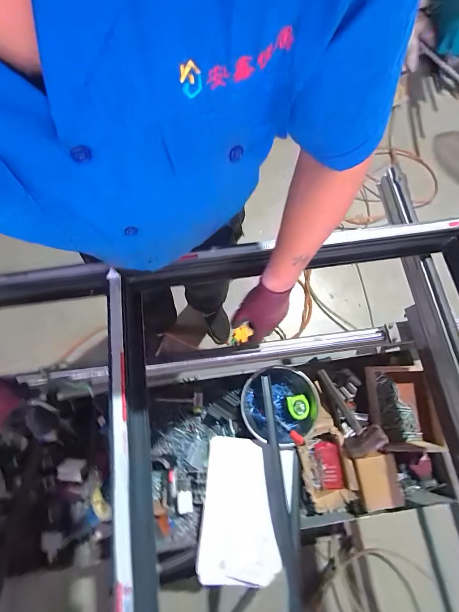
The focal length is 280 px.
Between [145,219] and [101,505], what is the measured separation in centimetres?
67.0

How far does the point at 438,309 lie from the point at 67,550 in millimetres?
1043

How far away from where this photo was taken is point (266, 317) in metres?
0.549

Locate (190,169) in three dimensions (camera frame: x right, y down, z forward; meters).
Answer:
(-0.037, -0.128, 0.263)

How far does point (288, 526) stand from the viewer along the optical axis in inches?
26.75

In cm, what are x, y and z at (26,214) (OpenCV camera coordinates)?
(-20.4, -9.2, 28.2)

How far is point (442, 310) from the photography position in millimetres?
611

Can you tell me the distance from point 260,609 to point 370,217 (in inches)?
80.46

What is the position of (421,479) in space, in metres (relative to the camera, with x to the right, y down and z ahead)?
(0.557, 0.502, 0.815)

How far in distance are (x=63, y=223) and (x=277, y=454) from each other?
0.706 metres

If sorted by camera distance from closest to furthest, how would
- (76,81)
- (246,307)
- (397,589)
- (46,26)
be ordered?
(46,26)
(76,81)
(246,307)
(397,589)

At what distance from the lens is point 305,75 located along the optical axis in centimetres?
22.3

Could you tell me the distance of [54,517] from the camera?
0.732 m

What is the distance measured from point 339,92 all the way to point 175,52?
14.7 cm

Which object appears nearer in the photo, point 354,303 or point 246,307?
point 246,307

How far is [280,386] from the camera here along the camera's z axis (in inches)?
33.56

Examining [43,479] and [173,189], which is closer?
[173,189]

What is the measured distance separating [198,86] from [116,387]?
0.437 meters

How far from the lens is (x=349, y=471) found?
2.464ft

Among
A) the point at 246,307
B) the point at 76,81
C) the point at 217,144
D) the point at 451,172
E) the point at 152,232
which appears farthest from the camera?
the point at 451,172

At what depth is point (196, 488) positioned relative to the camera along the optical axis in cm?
72.7

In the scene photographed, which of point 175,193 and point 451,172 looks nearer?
point 175,193

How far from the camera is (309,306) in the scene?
154.8 centimetres
